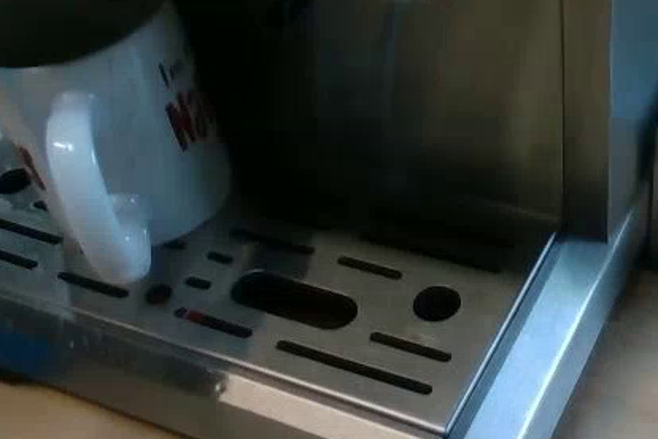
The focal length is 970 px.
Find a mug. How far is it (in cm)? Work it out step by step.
Position in the image: (80, 59)
Edge pixels: (22, 155), (195, 69)
Size in pixels = √((195 - 22)² + (155 - 69)²) = 193 px
Real size ≈ 7.5 cm
Depth = focal length · real size / size in pixels = 970 · 7.5 / 193 = 37.7 cm
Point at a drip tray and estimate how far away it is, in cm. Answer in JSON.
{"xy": [379, 318], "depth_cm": 37.7}
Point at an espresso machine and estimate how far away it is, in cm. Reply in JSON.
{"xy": [439, 70], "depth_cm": 37.0}
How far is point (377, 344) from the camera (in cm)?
36.9
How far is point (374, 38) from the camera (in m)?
0.372
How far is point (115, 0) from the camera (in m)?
0.387
